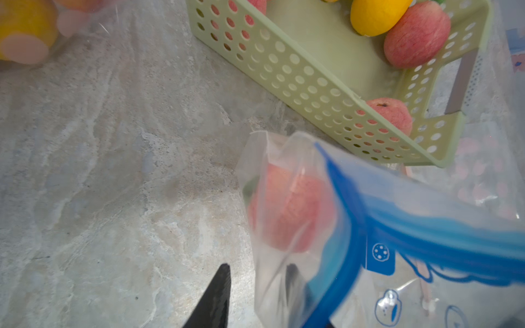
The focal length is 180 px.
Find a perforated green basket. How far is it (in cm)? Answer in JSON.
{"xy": [299, 49], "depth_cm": 14.0}
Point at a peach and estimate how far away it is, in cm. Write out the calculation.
Position in the image: (416, 39)
Endpoints: (399, 20), (437, 53)
Size in the image = √((437 - 399)² + (53 - 20)²) = 50 px
True size ≈ 6.0 cm
Distance from the camera = focal length × true size / size in the image = 180 × 6.0 / 50 = 21.6 cm
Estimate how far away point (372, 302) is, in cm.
23.9
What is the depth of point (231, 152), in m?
0.200
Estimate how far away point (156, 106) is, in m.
0.182
